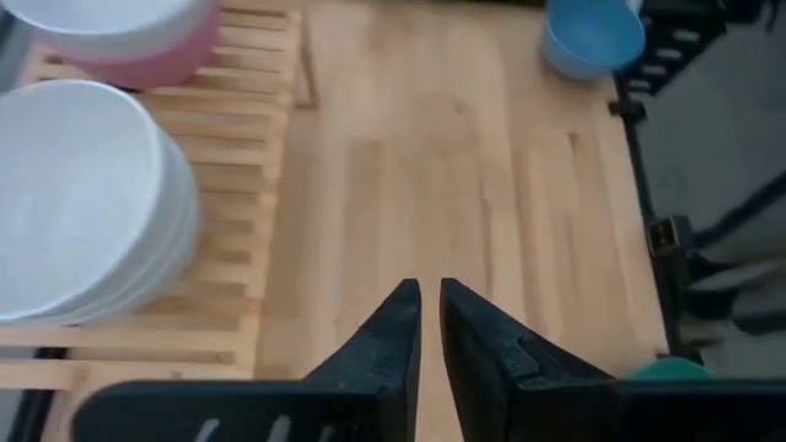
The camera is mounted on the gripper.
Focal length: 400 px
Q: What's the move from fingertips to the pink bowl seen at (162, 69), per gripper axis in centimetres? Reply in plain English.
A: The fingertips need to go 20.2 cm to the left, 6.5 cm up and 24.9 cm forward.
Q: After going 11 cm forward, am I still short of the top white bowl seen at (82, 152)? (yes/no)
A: Yes
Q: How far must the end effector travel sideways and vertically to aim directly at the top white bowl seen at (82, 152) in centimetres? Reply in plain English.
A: 22.2 cm to the left and 1.1 cm up.
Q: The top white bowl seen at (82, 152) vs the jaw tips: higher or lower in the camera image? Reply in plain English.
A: The top white bowl seen at (82, 152) is higher in the camera image.
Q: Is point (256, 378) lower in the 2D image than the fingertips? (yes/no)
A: Yes.
